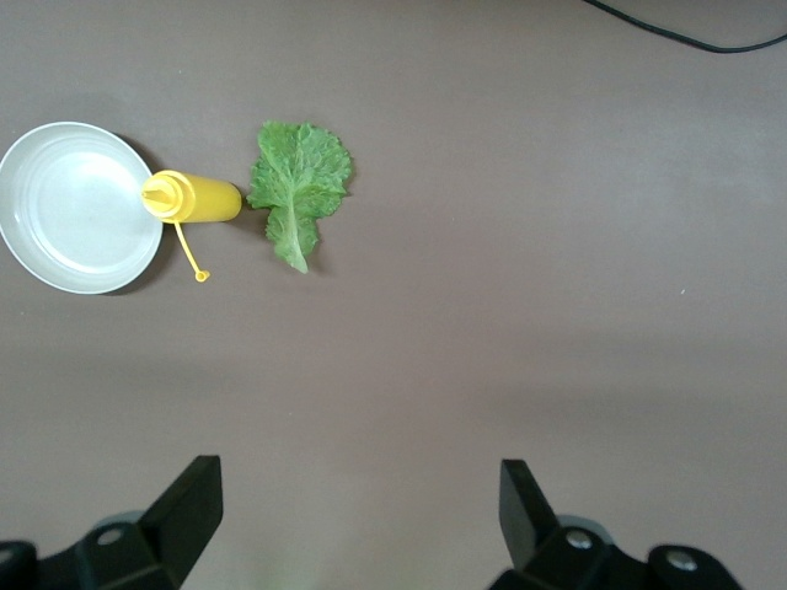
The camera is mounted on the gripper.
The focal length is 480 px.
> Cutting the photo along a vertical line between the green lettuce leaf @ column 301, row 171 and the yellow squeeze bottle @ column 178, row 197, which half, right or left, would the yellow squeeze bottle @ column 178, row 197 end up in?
Left.
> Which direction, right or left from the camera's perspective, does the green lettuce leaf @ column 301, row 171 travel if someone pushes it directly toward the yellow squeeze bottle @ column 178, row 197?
Left.
